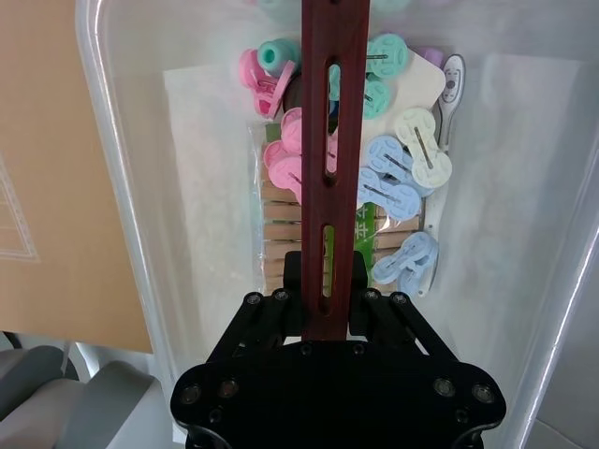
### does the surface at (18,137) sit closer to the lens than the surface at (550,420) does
yes

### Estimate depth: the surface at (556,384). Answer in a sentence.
The distance between the lens and the surface at (556,384) is 986 mm.

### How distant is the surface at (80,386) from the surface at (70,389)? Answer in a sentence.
A straight line from the surface at (70,389) to the surface at (80,386) would be 16 mm long.

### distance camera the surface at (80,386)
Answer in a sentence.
The distance between the lens and the surface at (80,386) is 605 mm.

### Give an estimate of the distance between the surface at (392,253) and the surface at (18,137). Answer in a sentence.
The estimated distance from the surface at (18,137) to the surface at (392,253) is 410 mm.

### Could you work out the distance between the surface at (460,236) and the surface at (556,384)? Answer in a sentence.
The surface at (460,236) and the surface at (556,384) sit about 991 mm from each other.

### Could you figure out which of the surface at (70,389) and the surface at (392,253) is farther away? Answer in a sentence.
Of the surface at (70,389) and the surface at (392,253), the one with the larger depth is the surface at (70,389).

